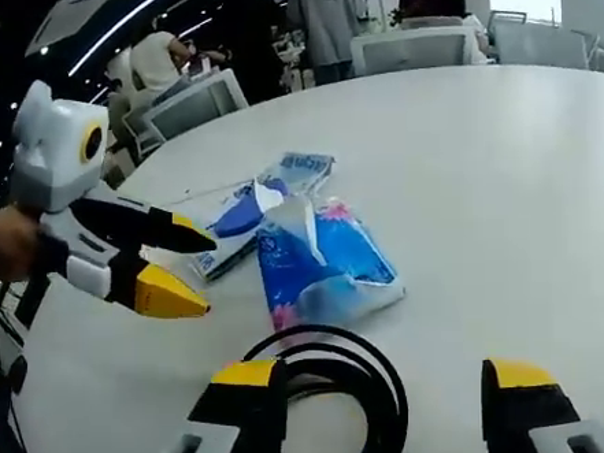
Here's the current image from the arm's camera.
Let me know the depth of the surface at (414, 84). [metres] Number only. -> 0.674
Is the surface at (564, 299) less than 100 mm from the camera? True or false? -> false
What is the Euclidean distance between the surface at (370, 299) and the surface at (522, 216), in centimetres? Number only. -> 18.0
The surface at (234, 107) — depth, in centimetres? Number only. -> 109.1
